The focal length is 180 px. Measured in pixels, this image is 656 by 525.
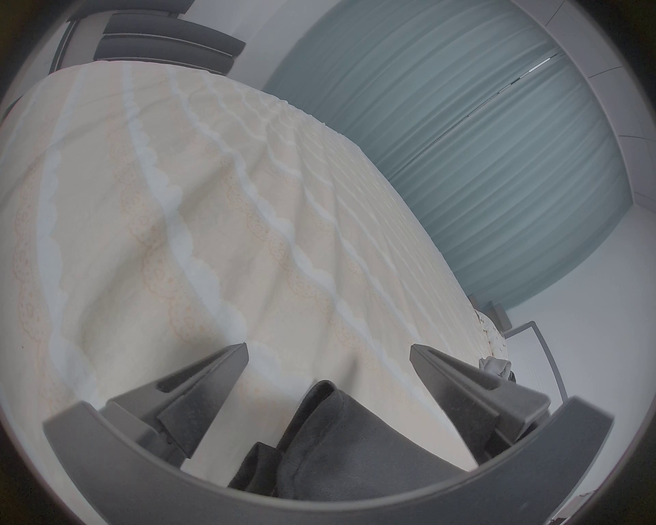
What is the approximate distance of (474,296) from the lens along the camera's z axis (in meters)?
1.449

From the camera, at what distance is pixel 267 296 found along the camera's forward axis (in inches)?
4.27

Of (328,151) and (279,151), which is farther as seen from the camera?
(328,151)

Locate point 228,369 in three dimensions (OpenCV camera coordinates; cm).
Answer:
(-4.2, 4.6, 6.4)

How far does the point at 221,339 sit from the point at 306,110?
6.585ft

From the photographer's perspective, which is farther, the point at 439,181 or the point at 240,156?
the point at 439,181

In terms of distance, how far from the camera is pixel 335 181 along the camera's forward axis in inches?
12.35

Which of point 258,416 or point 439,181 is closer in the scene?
point 258,416

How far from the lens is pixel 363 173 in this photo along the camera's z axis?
57.7 centimetres

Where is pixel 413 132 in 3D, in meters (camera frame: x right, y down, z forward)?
(0.678, -1.015, 1.110)

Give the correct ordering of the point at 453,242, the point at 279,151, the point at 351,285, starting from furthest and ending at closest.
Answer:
the point at 453,242, the point at 279,151, the point at 351,285

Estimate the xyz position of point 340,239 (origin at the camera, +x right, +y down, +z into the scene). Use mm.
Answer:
(15, -27, 208)

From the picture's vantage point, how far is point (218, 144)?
0.144m

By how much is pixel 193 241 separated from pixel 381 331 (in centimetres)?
17.9

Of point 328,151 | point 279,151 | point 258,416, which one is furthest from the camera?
point 328,151

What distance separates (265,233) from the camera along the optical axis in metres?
0.133

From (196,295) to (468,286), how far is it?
1976 millimetres

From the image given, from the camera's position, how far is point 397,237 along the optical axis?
1.367 ft

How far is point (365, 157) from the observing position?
102.7 cm

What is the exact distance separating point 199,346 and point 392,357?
16.7cm

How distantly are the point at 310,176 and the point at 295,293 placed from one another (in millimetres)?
191

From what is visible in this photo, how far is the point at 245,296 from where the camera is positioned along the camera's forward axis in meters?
0.098

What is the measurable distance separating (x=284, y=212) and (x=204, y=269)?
92mm
